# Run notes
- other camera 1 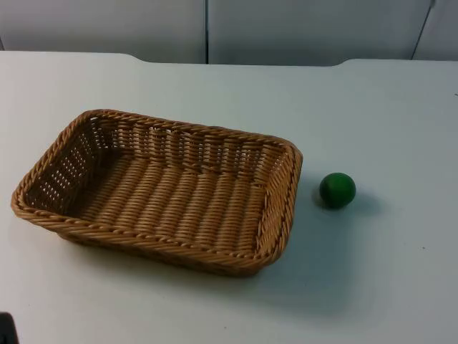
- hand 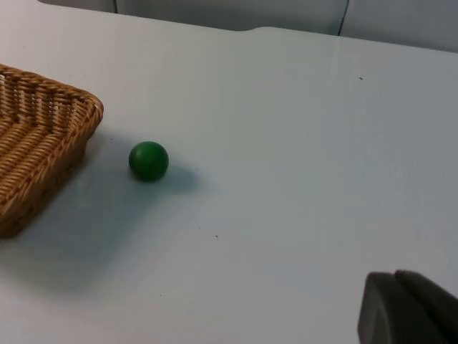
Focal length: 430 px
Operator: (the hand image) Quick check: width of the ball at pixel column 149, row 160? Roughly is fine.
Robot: approx. 0.04 m
